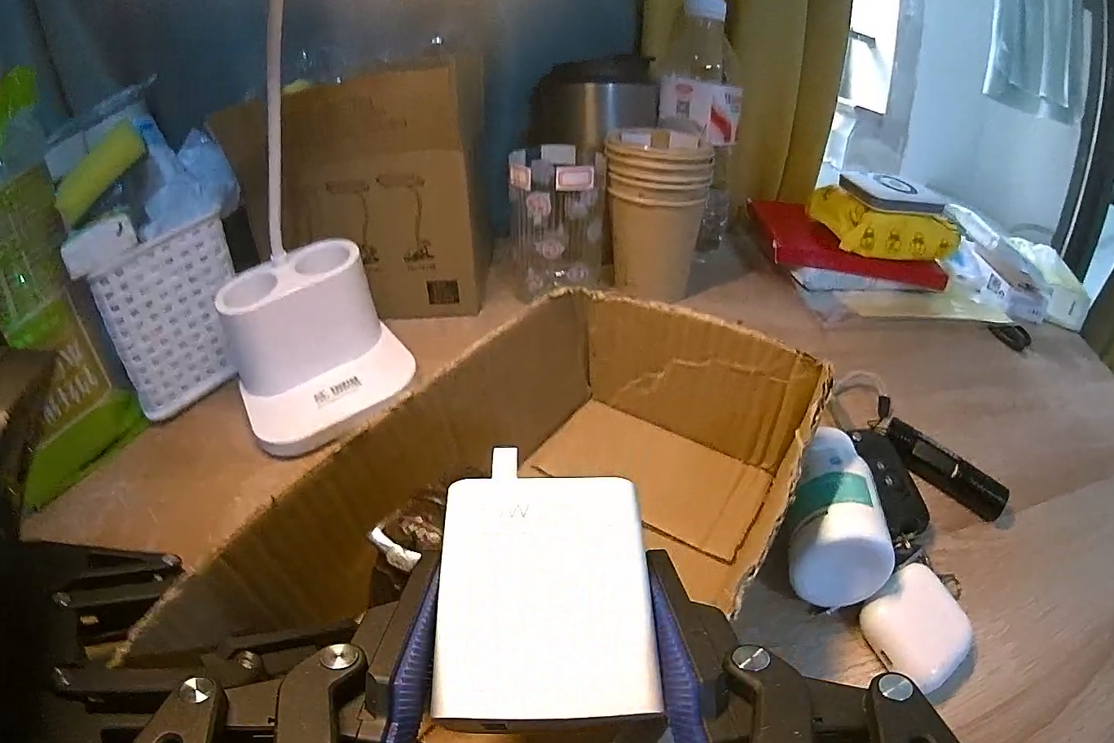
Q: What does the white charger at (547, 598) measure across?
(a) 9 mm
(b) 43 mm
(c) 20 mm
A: b
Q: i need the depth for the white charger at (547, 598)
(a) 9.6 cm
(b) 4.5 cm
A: a
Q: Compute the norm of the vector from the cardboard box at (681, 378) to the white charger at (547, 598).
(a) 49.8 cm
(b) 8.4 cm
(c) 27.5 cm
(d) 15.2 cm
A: d
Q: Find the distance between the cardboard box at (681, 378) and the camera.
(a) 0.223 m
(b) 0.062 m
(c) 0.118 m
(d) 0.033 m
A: a
